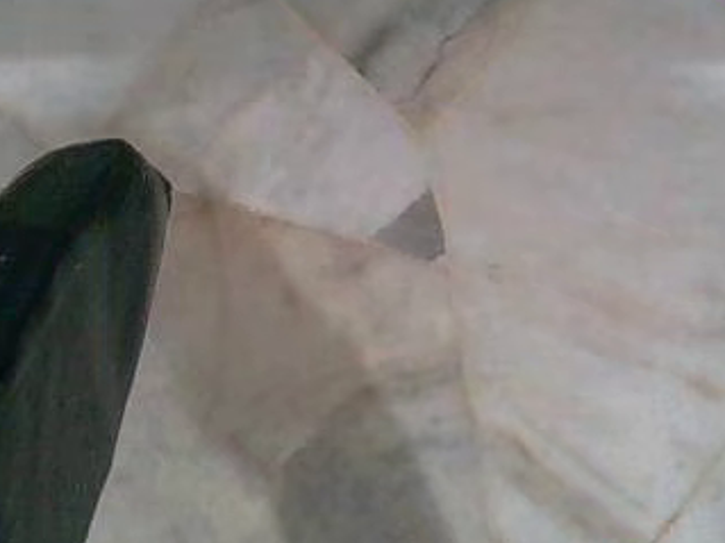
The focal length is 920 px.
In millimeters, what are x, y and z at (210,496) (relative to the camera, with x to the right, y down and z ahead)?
(-110, 162, 700)

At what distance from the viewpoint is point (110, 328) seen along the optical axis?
8.5 centimetres

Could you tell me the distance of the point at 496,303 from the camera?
69.1 cm

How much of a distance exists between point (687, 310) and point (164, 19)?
0.489 m

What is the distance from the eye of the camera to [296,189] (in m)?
0.735

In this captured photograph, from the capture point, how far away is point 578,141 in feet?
2.307

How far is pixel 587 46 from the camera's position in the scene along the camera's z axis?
28.13 inches

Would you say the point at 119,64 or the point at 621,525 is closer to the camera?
the point at 621,525

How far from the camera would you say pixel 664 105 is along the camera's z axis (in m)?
0.698

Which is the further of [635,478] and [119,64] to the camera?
[119,64]

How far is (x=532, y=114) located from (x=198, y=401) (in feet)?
1.102

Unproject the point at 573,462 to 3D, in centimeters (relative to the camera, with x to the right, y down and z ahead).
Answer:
(14.8, 13.2, 66.3)

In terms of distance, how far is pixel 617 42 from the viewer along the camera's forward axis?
71.2 centimetres

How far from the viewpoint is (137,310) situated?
9.7 centimetres

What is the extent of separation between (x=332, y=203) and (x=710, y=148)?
29.0cm

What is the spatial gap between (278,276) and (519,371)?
0.196 metres

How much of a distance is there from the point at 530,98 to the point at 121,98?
34.4 cm

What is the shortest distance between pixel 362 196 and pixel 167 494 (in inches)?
10.38

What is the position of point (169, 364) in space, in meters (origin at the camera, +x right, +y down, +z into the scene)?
(-0.147, 0.070, 0.726)

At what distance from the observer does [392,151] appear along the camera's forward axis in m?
0.726
